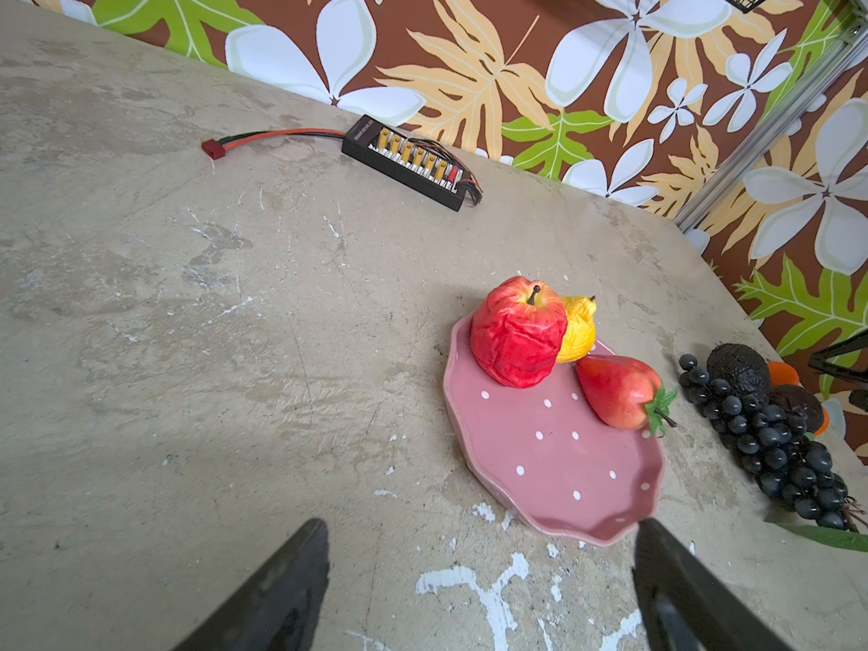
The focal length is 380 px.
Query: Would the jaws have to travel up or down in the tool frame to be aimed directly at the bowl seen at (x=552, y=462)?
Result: down
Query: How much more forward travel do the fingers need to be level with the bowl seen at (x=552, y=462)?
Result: 14.1 centimeters
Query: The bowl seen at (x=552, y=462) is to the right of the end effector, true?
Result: yes
